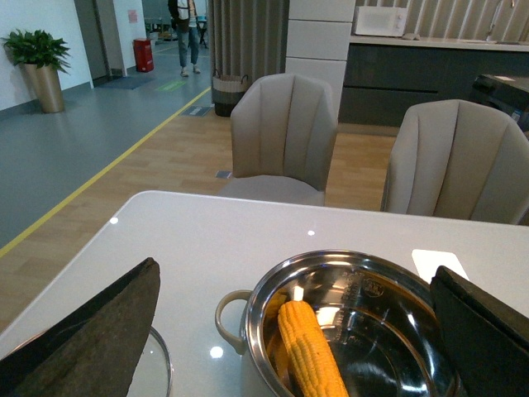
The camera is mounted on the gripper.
Quick check: fingertips to the pot @ (248, 330), along the approach axis, how far, in inches? 6.2 inches
How much lateral travel brings the tool tip in line with the corn @ (310, 351), in inches? right 1.6 inches
How far should I advance the hand so its fingertips are level with the corn @ (310, 351), in inches? 6.0 inches
how much do i slide the jaws over and up or down so they're lined up on the pot @ (248, 330)
In inches, please. left 1.0 inches, down 8.7 inches
